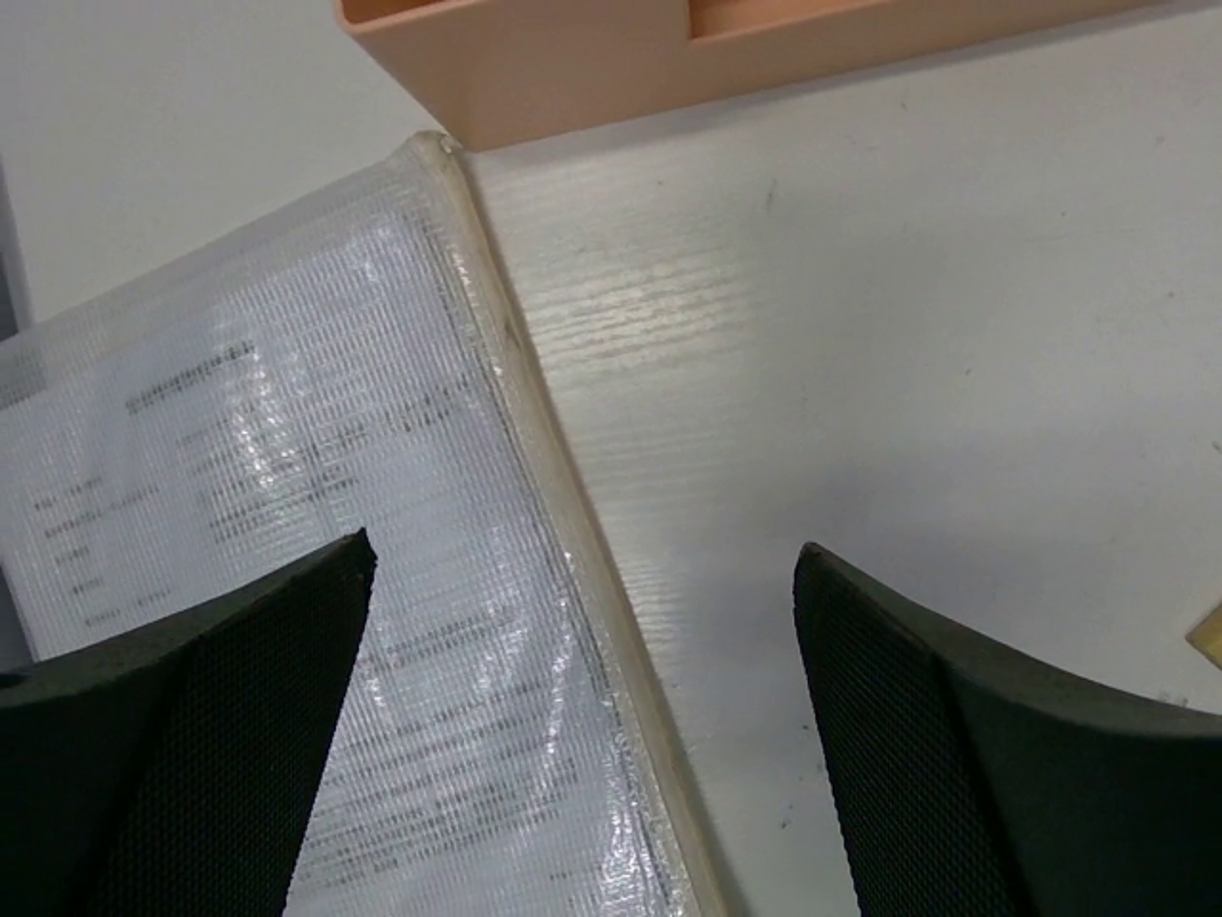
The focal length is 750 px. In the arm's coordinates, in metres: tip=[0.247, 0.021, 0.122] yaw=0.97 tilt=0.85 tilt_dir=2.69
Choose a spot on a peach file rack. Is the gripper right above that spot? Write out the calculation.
Peach file rack: at (510, 71)
Where the gripper would land: (647, 500)
Offset right in the picture ≈ -0.034 m
Offset up in the picture ≈ 0.126 m
Picture right, in the arm's axes = (cos(yaw), sin(yaw)) = (cos(0.97), sin(0.97)) = (0.565, 0.825)
Picture up, in the arm's axes = (-sin(yaw), cos(yaw)) = (-0.825, 0.565)
Move = offset right × picture right + offset up × picture up = -0.034 × (0.565, 0.825) + 0.126 × (-0.825, 0.565) = (-0.123, 0.043) m
Goal = tip + move = (0.247, 0.021) + (-0.123, 0.043) = (0.124, 0.064) m
Length of the move = √((-0.123)² + 0.043²) = 0.130 m
Lined up (within 0.02 m)? 0.130 ≥ 0.02, so no
